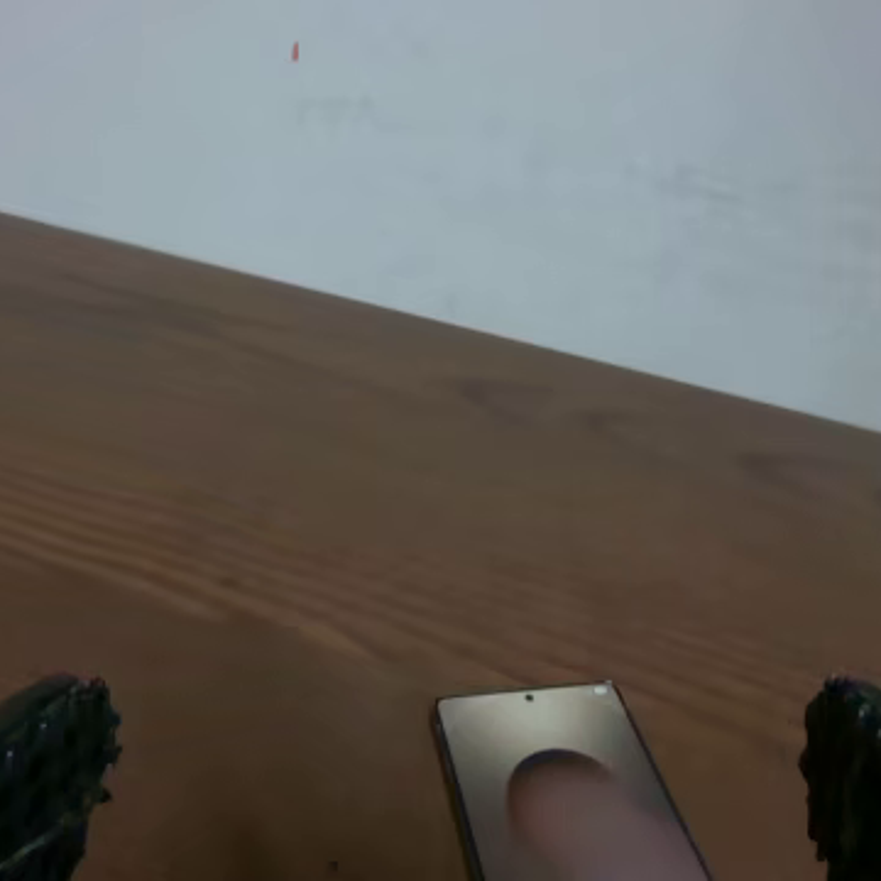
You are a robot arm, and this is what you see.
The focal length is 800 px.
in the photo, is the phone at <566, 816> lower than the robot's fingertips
yes
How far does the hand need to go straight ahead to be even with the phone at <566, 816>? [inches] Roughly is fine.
4
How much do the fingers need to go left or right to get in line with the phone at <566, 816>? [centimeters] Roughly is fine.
4 right
